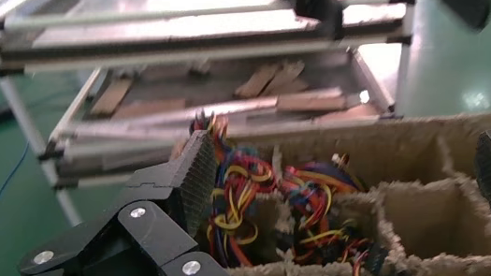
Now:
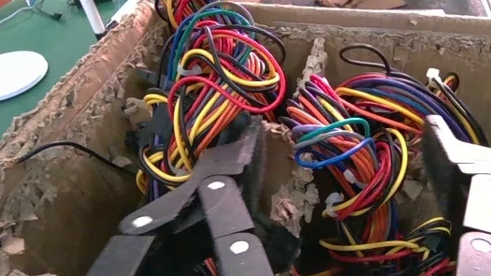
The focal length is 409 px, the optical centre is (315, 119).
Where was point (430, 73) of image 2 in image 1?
[334, 157]
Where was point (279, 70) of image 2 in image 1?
[271, 168]
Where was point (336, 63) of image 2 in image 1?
[286, 157]
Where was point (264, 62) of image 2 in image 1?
[262, 166]
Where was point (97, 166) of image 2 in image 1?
hidden
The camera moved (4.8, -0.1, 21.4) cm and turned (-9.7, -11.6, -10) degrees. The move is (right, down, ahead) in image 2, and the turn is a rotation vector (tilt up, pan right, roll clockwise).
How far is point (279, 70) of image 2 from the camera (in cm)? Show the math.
Match in image 1: (271, 168)
Lens distortion: small
With the camera's turn undone = (271, 168) rotated by (9.7, 11.6, 10) degrees = (352, 97)
Disparity in x = 352 - 279 = 73 px
Pixels from centre = 352 - 315 = 37 px
Depth = (focal length * move right - pixels from centre * move ahead) / disparity = (409 * 4.8 - 37 * 21.4) / 73 = (1963.2 - 791.8) / 73 = 1171.4 / 73 = 16.0 cm
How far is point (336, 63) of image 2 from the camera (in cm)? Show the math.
Match in image 1: (286, 157)
Lens distortion: small
With the camera's turn undone = (286, 157) rotated by (9.7, 11.6, 10) degrees = (369, 89)
Disparity in x = 369 - 336 = 33 px
Pixels from centre = 369 - 315 = 54 px
Depth = (focal length * move right - pixels from centre * move ahead) / disparity = (409 * 4.8 - 54 * 21.4) / 33 = (1963.2 - 1155.6) / 33 = 807.6 / 33 = 24.5 cm
